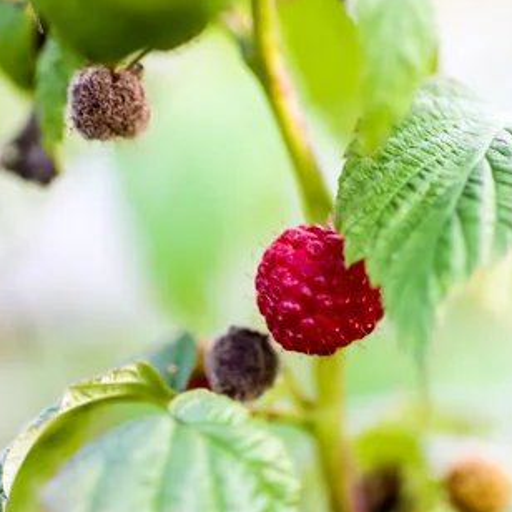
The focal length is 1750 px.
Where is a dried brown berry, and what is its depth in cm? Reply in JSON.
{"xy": [108, 103], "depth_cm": 25.3}
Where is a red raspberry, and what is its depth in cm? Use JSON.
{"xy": [315, 293], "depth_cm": 25.2}
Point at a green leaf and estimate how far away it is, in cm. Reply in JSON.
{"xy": [452, 195], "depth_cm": 23.6}
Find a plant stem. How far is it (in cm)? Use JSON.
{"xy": [286, 98], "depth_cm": 26.4}
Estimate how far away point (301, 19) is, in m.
0.312
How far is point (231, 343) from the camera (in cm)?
27.1
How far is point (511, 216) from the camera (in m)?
0.232
